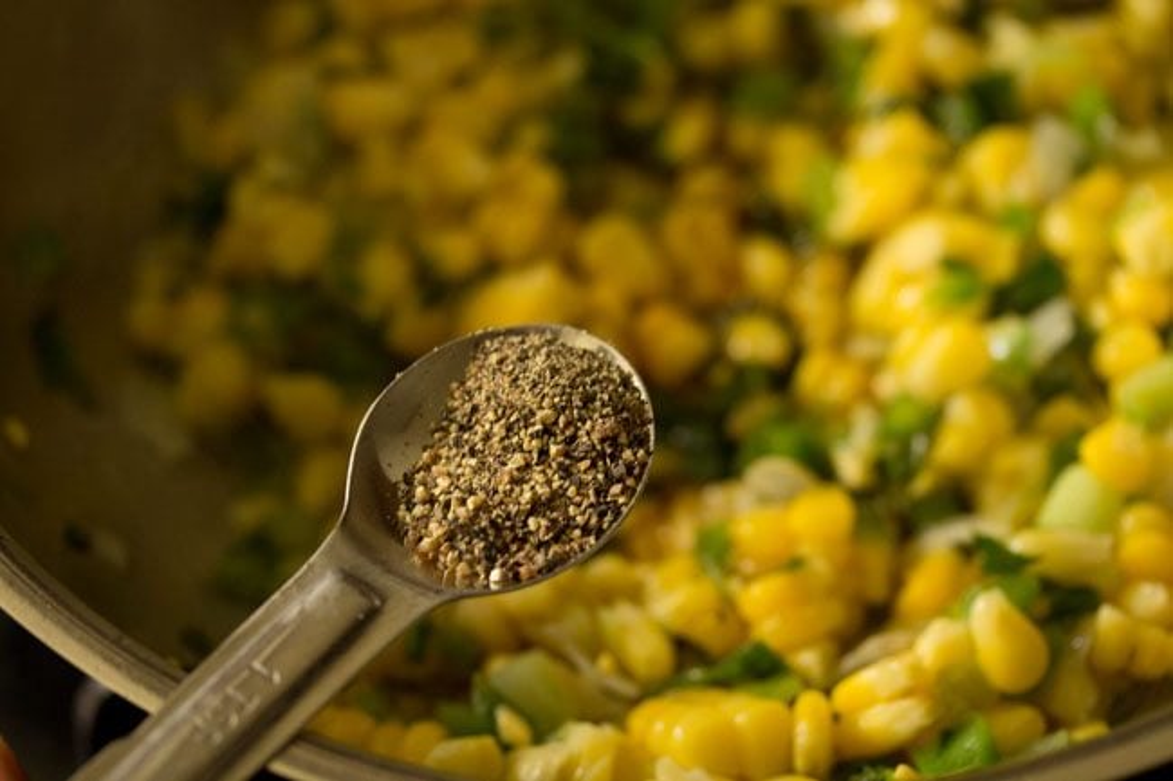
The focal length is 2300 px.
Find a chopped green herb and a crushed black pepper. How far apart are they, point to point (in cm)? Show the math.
Chopped green herb: pixel (733, 668), depth ≈ 22.6 cm
Crushed black pepper: pixel (524, 462), depth ≈ 20.8 cm
Gap in the image plane ≈ 2.9 cm
Depth gap = 22.6 − 20.8 = 1.8 cm
Total distance = √(gap in the image plane² + depth gap²) = √(2.9² + 1.8²) = 3.4 cm
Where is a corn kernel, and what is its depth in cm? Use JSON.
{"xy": [1007, 643], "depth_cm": 21.5}
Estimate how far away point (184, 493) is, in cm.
26.4
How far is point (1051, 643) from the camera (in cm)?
22.2
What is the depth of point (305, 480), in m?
0.264
